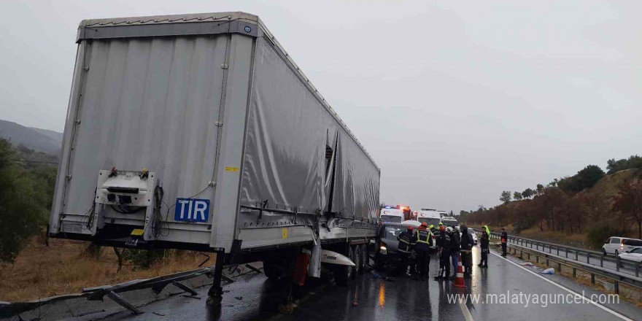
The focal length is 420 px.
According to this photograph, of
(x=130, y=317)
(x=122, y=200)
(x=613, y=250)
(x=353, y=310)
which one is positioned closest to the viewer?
(x=122, y=200)

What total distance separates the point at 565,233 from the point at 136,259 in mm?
62395

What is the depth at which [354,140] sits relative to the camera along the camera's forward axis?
1185 centimetres

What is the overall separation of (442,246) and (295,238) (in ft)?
26.0

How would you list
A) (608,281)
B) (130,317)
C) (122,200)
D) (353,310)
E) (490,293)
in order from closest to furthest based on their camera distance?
(122,200) → (130,317) → (353,310) → (490,293) → (608,281)

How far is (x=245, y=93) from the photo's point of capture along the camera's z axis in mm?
5004

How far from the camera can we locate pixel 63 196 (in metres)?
5.34

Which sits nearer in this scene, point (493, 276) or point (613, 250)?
point (493, 276)

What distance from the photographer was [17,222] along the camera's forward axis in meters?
19.8

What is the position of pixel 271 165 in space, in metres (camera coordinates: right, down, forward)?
(-0.68, 0.07, 5.80)

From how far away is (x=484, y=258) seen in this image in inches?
691

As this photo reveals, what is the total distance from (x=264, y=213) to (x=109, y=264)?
55.7ft

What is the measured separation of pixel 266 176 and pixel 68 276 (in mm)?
8965

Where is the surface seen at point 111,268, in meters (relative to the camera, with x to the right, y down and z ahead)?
(-8.15, 4.22, 16.27)

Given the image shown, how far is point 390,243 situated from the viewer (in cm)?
1383

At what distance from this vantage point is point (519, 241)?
34406mm

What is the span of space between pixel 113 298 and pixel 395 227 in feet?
33.4

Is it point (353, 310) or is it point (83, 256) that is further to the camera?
point (83, 256)

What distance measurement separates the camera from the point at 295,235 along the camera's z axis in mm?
6676

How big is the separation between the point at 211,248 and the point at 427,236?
9637 millimetres

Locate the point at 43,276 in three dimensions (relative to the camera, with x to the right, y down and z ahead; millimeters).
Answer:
(-9426, 3926, 14172)

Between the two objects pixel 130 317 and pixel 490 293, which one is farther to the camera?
pixel 490 293

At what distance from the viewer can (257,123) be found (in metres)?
5.25
